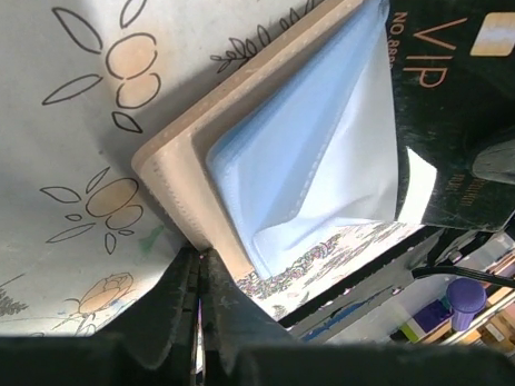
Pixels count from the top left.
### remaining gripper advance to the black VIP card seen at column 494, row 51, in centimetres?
About 1.3 cm.

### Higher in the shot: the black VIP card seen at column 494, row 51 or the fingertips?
The black VIP card seen at column 494, row 51 is higher in the shot.

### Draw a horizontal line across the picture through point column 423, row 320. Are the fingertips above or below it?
The fingertips appear above point column 423, row 320 in the picture.

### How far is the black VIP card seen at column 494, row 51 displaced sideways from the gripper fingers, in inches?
Roughly 2.7 in to the right.

